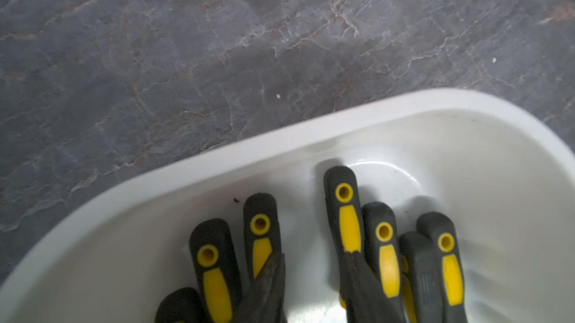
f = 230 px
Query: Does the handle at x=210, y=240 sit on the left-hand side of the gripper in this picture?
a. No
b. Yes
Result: b
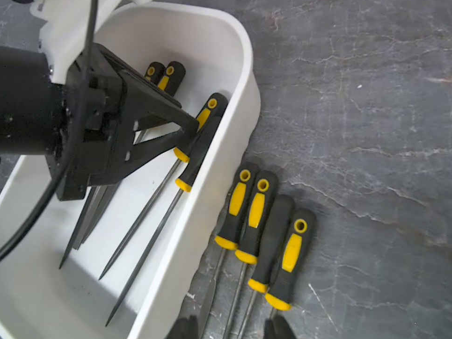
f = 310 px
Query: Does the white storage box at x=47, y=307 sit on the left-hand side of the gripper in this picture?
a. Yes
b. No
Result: a
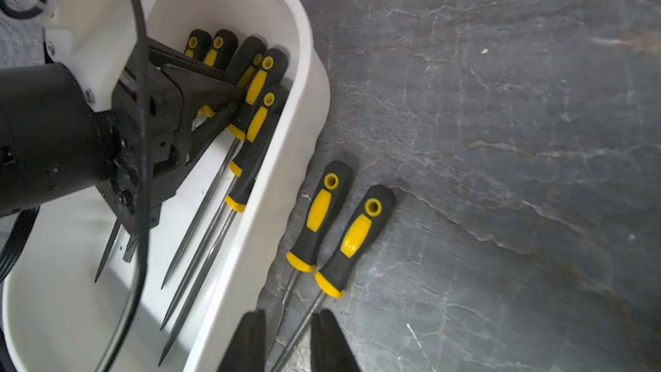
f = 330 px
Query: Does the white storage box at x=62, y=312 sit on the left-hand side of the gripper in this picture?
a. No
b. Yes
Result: b
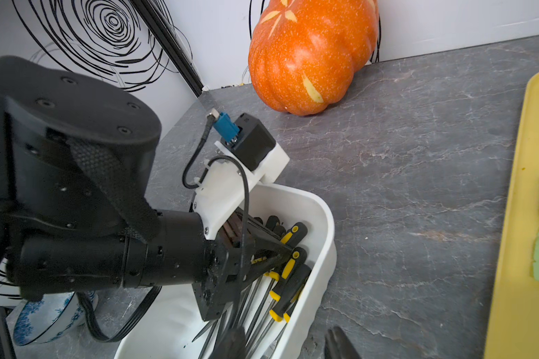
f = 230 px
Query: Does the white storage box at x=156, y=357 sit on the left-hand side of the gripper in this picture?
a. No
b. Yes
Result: b
